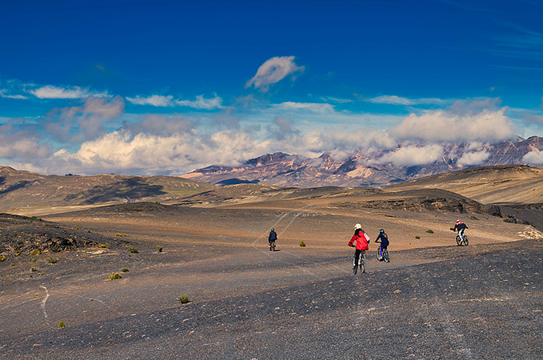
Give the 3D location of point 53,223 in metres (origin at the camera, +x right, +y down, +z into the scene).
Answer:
(-22.97, 4.60, 40.03)

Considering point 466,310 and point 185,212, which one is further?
point 185,212

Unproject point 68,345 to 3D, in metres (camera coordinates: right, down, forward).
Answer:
(-5.13, 4.17, 9.57)

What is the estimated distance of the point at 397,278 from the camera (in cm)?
1358

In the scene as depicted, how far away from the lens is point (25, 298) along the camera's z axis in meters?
16.1

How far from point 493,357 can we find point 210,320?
6823mm

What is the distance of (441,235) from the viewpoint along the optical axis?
48.8 meters

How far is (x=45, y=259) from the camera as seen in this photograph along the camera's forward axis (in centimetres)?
2314

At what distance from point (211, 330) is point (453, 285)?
24.5 feet

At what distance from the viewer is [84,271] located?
21.2m

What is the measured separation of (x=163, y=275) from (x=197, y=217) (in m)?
41.0

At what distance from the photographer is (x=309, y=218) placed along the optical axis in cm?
6116

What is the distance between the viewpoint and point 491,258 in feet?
53.0

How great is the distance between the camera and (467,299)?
10.1 meters

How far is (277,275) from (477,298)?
9860 millimetres

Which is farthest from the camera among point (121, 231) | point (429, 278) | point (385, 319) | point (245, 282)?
point (121, 231)

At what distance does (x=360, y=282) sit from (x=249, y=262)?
11.5m

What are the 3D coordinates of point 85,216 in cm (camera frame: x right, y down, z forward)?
(-2778, 545, 5675)

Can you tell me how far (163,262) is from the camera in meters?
24.4

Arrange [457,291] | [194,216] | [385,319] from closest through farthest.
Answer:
[385,319], [457,291], [194,216]

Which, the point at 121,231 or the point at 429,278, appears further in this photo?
the point at 121,231

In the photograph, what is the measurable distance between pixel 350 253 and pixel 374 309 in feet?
59.9

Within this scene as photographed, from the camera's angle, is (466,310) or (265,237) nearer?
(466,310)
